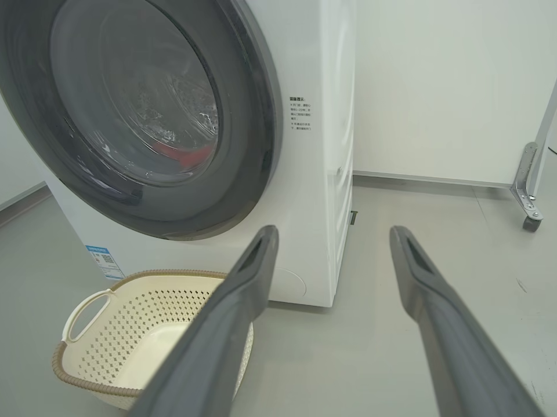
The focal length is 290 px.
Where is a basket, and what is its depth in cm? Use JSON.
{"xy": [107, 361], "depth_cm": 48.5}
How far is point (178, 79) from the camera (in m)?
0.437
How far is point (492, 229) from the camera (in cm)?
86.3
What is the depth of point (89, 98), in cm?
46.6
